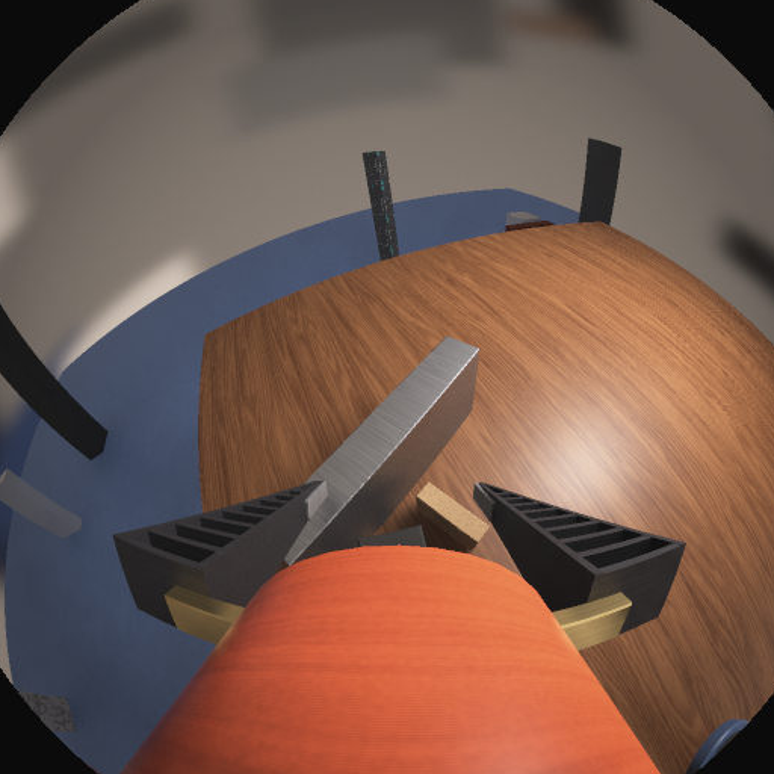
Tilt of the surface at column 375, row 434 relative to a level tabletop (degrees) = 0
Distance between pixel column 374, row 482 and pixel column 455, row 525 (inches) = 2.6
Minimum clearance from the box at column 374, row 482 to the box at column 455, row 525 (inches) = 0.6
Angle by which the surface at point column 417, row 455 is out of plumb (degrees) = 0
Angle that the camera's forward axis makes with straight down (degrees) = 42
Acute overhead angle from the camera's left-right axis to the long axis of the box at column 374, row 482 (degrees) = 50
